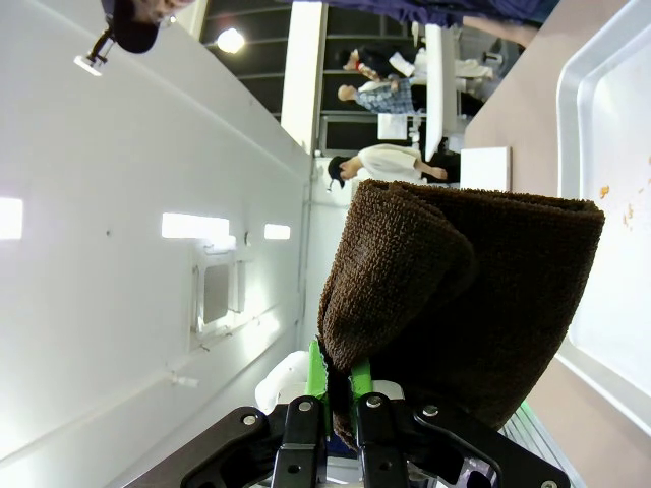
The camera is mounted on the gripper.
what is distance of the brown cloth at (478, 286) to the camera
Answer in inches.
4.8 in

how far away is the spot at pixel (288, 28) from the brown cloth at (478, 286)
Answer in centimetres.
685.5 cm

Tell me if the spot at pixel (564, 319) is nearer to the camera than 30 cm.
Yes

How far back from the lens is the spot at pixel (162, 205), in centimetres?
238.7 cm

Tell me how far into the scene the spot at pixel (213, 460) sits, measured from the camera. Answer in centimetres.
8.1 cm

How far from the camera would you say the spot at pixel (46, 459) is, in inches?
48.9 in

